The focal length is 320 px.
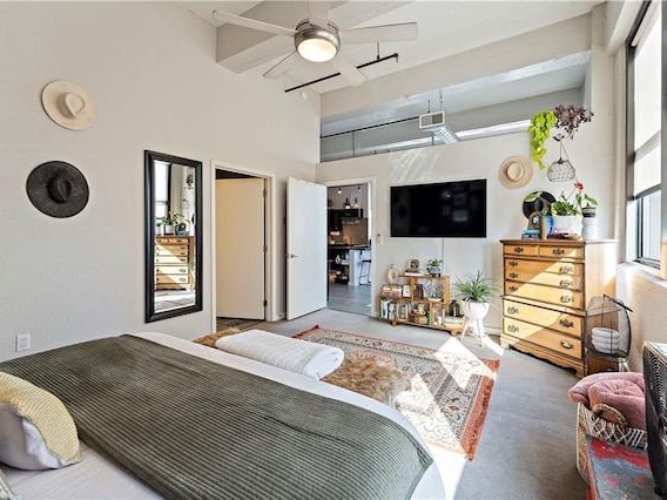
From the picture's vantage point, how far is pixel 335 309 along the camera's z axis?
5.42 metres

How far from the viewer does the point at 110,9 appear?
9.60 feet

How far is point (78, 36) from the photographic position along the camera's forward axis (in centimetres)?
274

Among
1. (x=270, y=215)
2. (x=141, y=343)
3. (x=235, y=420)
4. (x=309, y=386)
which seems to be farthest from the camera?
(x=270, y=215)

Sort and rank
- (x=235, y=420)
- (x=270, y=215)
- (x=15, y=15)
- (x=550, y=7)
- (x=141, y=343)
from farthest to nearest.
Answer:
(x=270, y=215) > (x=550, y=7) > (x=15, y=15) > (x=141, y=343) > (x=235, y=420)

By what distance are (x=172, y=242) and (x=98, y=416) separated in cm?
264

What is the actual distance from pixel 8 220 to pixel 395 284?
3955mm

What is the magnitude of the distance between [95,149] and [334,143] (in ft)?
17.5

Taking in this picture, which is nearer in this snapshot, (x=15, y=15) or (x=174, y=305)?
(x=15, y=15)

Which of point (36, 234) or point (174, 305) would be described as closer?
point (36, 234)

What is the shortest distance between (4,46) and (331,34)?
237cm

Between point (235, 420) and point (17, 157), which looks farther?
point (17, 157)

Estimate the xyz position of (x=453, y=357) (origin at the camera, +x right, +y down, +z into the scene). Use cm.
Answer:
(121, 108, 318)

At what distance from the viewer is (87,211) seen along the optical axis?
2.82m

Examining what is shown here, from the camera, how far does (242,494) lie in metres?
0.74

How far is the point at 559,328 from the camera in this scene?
9.71 feet

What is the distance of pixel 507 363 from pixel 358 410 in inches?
101

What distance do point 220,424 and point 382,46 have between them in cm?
430

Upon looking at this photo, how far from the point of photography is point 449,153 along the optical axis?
4.28 meters

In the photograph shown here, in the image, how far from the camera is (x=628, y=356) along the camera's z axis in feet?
8.60

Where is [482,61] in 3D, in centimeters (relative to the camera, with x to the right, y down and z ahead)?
(187, -237, 396)

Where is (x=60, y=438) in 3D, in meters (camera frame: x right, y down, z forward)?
(-0.75, 0.52, 0.90)

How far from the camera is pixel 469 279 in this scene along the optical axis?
13.6ft
